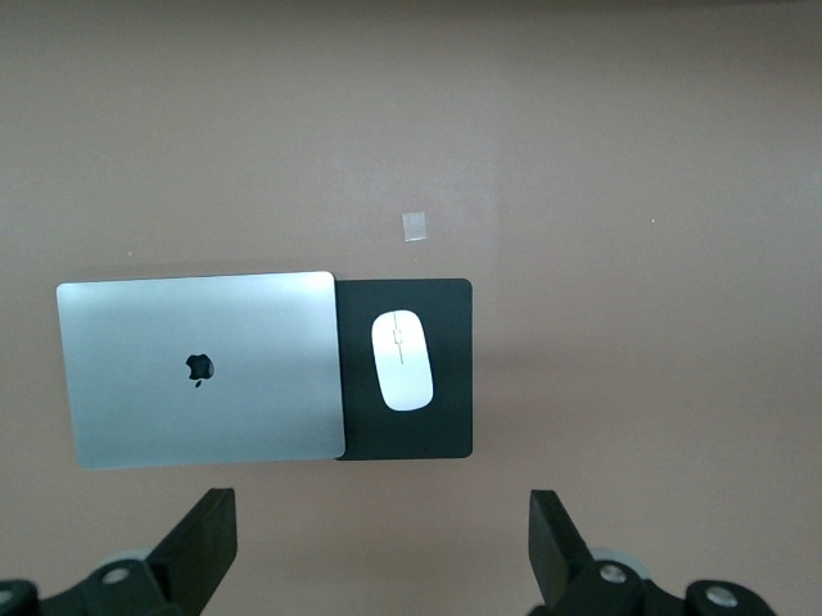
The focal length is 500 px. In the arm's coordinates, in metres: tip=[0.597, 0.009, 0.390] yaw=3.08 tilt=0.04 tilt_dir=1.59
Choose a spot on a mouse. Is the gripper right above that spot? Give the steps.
Mouse: at (398, 336)
Going straight down, the gripper lands at: (404, 326)
Gap right in the image ~ -0.007 m
Gap up in the image ~ -0.010 m
Image right, in the arm's axes = (cos(yaw), sin(yaw)) = (cos(3.08), sin(3.08)) = (-0.998, 0.062)
Image up, in the arm's axes = (-sin(yaw), cos(yaw)) = (-0.062, -0.998)
Move = gap right * image right + gap up * image up = -0.007 * (-0.998, 0.062) + (-0.010) * (-0.062, -0.998) = (0.008, 0.010) m
Target = tip + move = (0.597, 0.009) + (0.008, 0.010) = (0.605, 0.019) m
Length of the move = sqrt(0.008**2 + 0.010**2) = 0.013 m
Lined up (within 0.02 m)? 0.013 < 0.02, so yes
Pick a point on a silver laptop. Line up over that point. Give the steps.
Silver laptop: at (212, 368)
Going straight down, the gripper lands at: (404, 326)
Gap right in the image ~ -0.213 m
Gap up in the image ~ -0.043 m
Image right, in the arm's axes = (cos(yaw), sin(yaw)) = (cos(3.08), sin(3.08)) = (-0.998, 0.062)
Image up, in the arm's axes = (-sin(yaw), cos(yaw)) = (-0.062, -0.998)
Move = gap right * image right + gap up * image up = -0.213 * (-0.998, 0.062) + (-0.043) * (-0.062, -0.998) = (0.215, 0.030) m
Target = tip + move = (0.597, 0.009) + (0.215, 0.030) = (0.812, 0.039) m
Length of the move = sqrt(0.215**2 + 0.030**2) = 0.217 m
Lined up before the move (within 0.02 m)? 0.217 >= 0.02, so no
